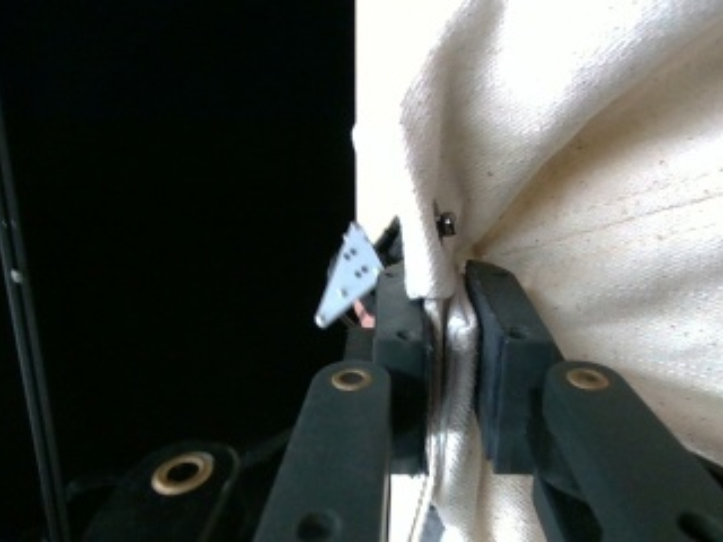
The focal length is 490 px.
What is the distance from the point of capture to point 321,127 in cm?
112.6

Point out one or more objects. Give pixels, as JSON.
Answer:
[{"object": "small metal stud", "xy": [446, 222]}]

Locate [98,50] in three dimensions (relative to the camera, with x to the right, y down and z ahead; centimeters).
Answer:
(-48.7, -41.0, 94.6)

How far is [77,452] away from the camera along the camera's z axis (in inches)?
45.04

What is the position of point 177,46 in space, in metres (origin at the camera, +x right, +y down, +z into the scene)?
(-0.358, -0.440, 0.985)

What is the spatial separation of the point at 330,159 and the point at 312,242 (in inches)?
7.96

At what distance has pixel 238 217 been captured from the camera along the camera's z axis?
1116 millimetres

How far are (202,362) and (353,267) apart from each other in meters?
0.863

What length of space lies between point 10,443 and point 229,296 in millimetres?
548

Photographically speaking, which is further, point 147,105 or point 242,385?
point 242,385

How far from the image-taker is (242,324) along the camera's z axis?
119.0 cm

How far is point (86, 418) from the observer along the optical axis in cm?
113.1

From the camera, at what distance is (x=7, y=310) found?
1033mm

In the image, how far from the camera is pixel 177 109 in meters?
1.013

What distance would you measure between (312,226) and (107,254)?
43.4cm

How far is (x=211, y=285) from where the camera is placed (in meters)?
1.135
